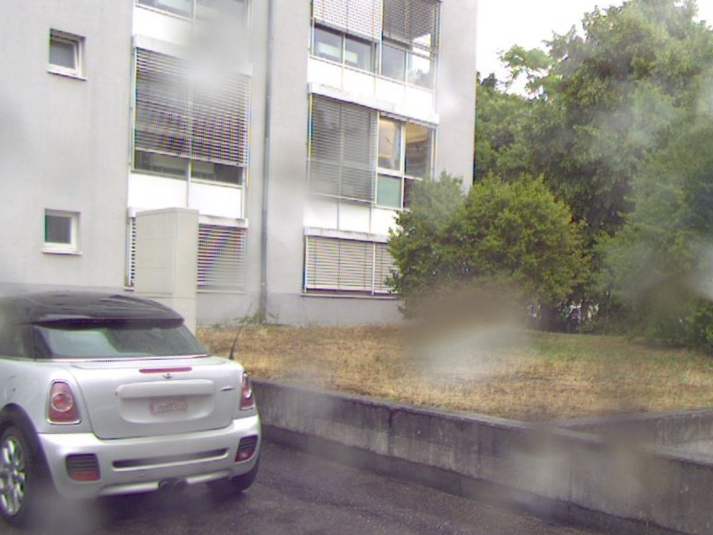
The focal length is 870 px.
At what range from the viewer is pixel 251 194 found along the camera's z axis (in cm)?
1887

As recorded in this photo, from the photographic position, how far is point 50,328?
5353 millimetres

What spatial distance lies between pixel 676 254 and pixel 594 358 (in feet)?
9.04

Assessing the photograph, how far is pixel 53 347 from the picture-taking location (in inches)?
215

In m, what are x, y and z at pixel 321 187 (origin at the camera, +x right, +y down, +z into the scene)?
(-0.80, -1.76, 20.22)

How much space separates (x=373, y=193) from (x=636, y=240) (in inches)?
349

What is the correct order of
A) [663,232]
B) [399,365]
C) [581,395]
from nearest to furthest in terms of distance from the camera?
[581,395] → [399,365] → [663,232]

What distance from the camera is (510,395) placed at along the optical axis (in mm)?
7079

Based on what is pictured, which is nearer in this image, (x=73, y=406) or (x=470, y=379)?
(x=73, y=406)

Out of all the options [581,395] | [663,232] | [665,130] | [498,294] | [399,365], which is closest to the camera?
[581,395]

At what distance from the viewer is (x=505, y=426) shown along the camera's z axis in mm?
5548

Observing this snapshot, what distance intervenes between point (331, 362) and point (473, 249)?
7.98m

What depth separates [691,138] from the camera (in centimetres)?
1371

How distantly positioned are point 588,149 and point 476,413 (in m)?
24.6

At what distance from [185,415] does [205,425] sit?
0.20m

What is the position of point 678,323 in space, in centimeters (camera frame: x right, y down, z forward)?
(520, 88, 1389)

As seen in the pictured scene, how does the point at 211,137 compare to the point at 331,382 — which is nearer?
the point at 331,382

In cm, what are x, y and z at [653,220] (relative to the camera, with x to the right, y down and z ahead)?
(478, -72, 1393)

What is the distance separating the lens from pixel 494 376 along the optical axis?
28.0 ft

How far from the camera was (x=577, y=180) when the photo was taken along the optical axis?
29.7 metres

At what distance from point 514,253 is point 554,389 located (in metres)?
9.88

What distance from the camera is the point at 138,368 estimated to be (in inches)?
221

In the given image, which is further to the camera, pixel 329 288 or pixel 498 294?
pixel 329 288
